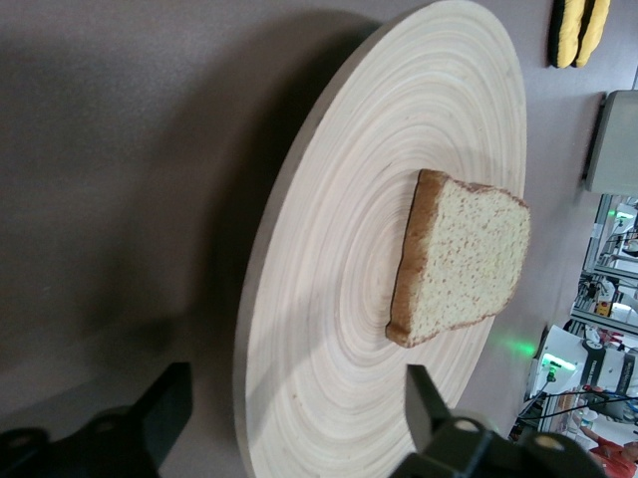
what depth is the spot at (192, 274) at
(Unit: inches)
around 6.0 inches
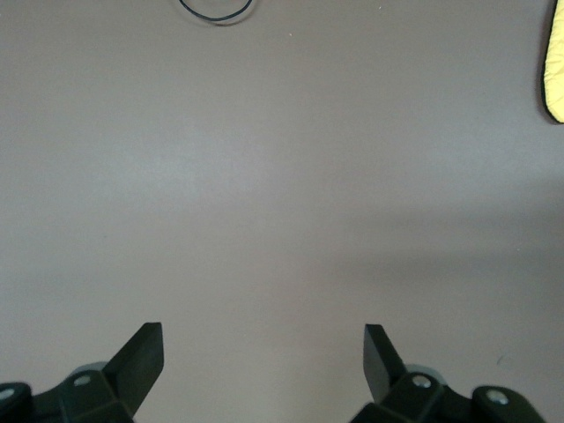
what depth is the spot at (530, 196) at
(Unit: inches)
around 22.8 inches
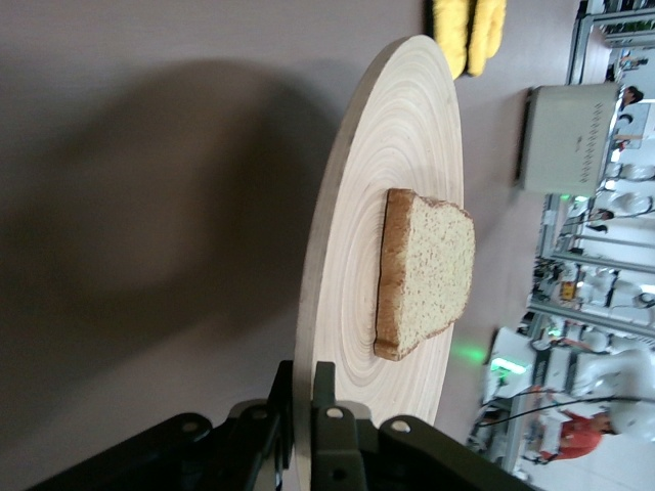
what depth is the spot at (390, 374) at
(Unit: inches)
around 11.2 inches
